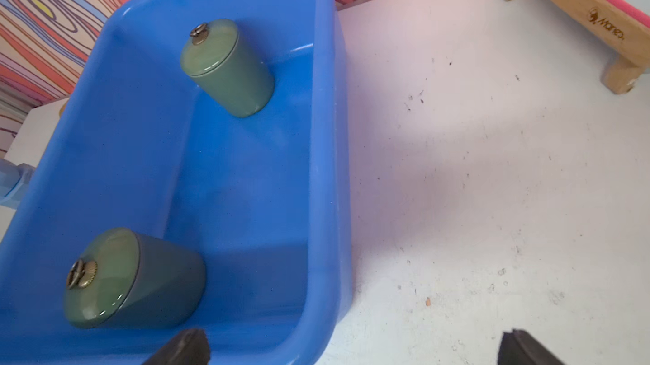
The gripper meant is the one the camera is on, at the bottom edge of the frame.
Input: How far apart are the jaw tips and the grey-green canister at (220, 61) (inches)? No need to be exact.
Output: approximately 13 inches
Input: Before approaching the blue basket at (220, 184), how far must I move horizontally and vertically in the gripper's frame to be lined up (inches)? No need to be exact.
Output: left: 7 inches, then down: 4 inches
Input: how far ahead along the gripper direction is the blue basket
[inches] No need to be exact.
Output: approximately 11 inches
